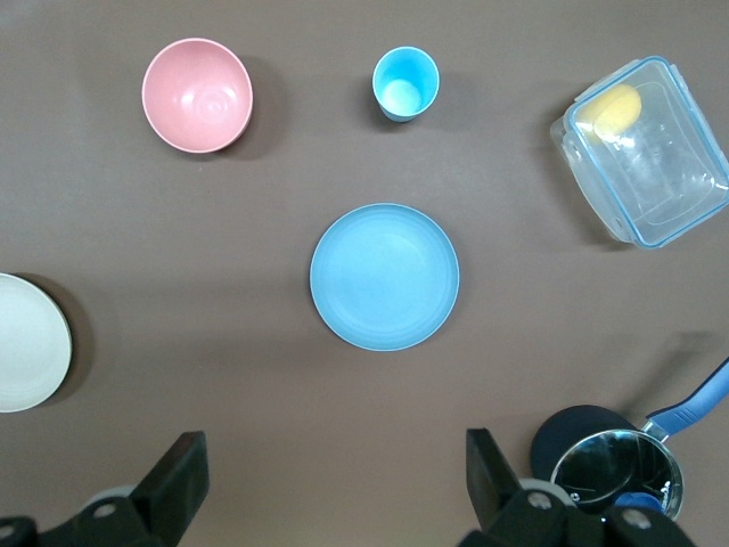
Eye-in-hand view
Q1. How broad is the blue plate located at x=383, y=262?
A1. 20.2 cm

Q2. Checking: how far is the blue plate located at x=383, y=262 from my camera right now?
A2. 60.7 cm

